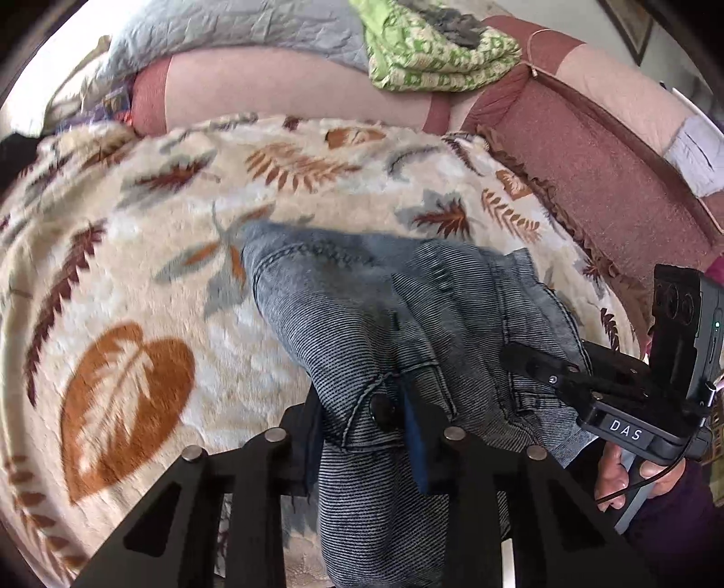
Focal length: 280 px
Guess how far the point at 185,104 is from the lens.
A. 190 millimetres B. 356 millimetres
B
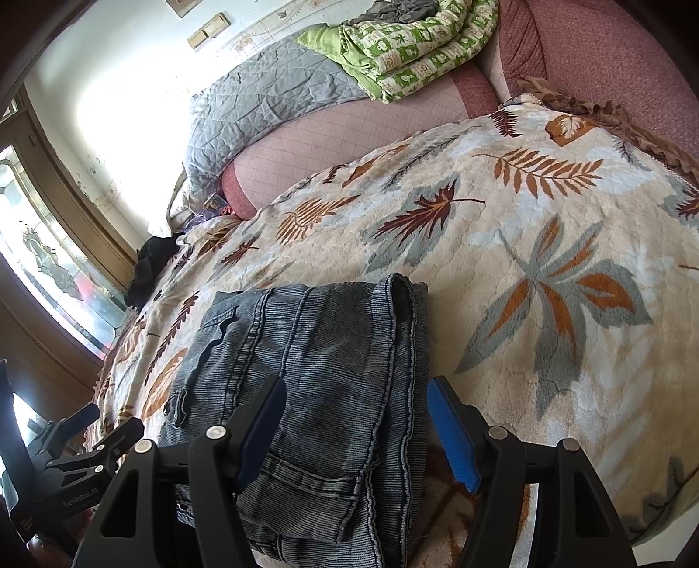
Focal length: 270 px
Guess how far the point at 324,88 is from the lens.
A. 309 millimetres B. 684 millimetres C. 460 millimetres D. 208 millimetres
C
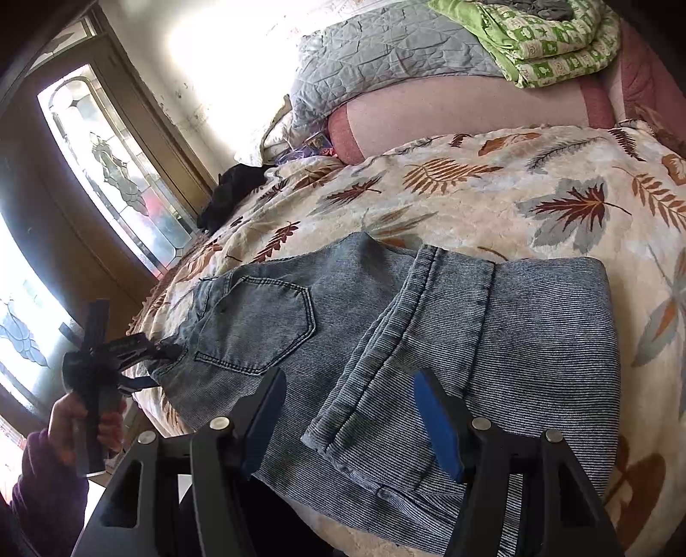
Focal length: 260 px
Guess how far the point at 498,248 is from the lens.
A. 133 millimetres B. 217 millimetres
B
